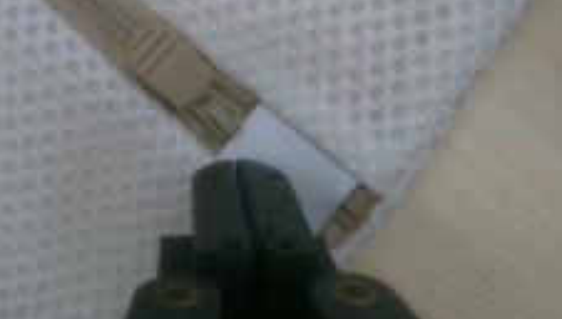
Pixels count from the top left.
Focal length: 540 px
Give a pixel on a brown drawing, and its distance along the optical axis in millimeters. This photo doesn't show any brown drawing.
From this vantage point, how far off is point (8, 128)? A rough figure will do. 112 millimetres
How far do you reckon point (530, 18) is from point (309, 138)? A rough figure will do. 53 millimetres
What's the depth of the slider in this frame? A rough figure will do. 114 millimetres
